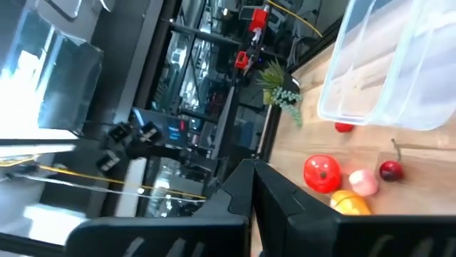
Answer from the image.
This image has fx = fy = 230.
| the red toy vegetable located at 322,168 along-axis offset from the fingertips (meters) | 0.214 |
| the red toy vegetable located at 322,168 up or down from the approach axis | down |
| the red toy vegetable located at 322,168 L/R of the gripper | right |
